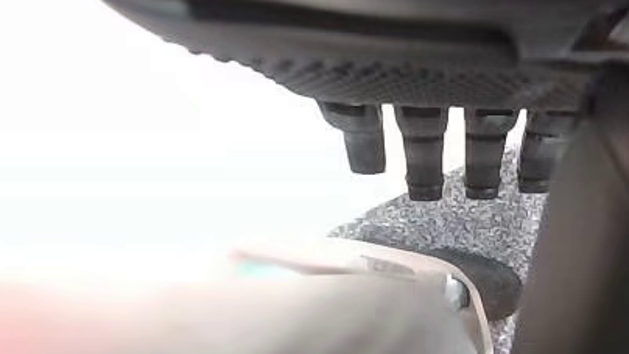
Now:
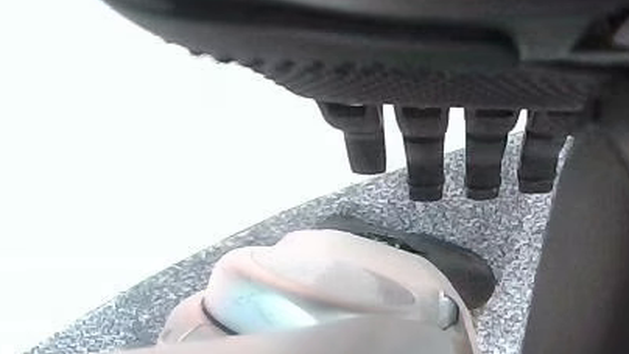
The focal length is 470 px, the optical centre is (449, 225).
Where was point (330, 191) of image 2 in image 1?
[351, 217]
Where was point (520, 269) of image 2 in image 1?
hidden
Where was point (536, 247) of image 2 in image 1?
hidden
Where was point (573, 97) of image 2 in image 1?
on the gripper
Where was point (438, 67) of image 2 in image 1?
on the gripper
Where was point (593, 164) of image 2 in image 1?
on the gripper
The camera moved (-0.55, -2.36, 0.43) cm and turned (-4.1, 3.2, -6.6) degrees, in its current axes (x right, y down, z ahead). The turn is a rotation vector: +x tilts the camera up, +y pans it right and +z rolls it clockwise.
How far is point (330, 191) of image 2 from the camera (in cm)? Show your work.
Same point in image 1: (351, 217)
Lens distortion: small
With the camera's turn undone = (351, 217) rotated by (4.1, -3.2, 6.6) degrees = (326, 170)
Disparity in y = 170 − 191 = -21 px
Pixels from centre = 170 − 225 = -55 px
Depth = (focal length × move down − pixels from centre × move ahead) ÷ disparity = (470 × (-2.36) − (-55) × 0.43) ÷ (-21) = (-1109.2 − (-23.65)) ÷ (-21) = -1085.55 ÷ (-21) = 51.7 cm
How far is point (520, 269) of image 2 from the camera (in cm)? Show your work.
Same point in image 1: hidden, so can't triangulate
Estimated depth ≈ 53.6 cm
